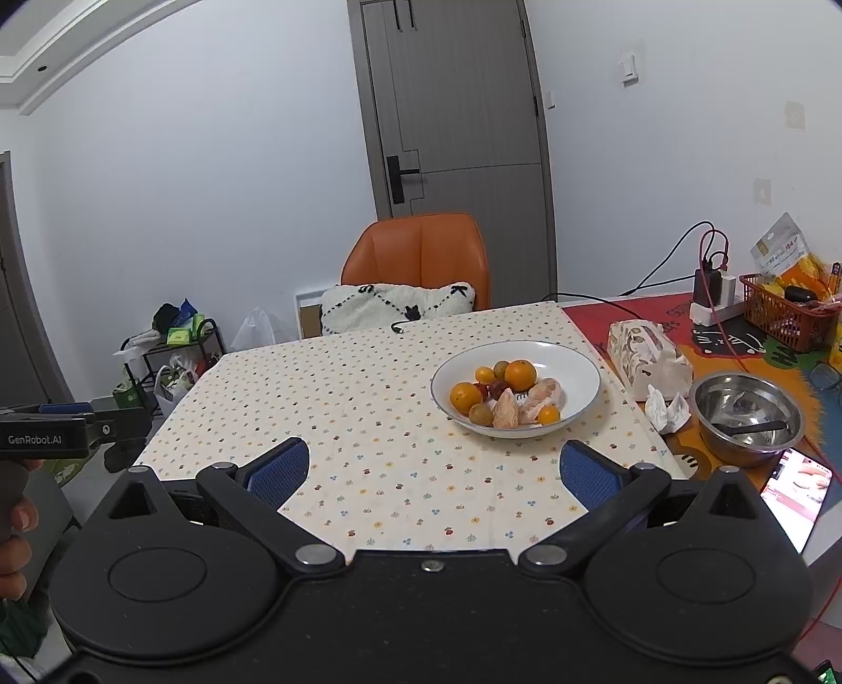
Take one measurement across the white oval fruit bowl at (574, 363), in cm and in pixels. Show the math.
Actual size ~ 19.8 cm
Opposite edges: (432, 397), (600, 381)
Apparent size = sqrt((600 - 432)**2 + (397 - 381)**2) = 169 px
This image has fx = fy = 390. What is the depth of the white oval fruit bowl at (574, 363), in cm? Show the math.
Depth = focal length * actual size / apparent size = 390 * 19.8 / 169 = 45.7 cm
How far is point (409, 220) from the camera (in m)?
1.208
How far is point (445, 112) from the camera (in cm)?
162.9
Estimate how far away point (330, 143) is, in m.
1.652
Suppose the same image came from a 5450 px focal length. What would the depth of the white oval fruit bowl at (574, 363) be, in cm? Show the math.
Depth = focal length * actual size / apparent size = 5450 * 19.8 / 169 = 638.5 cm
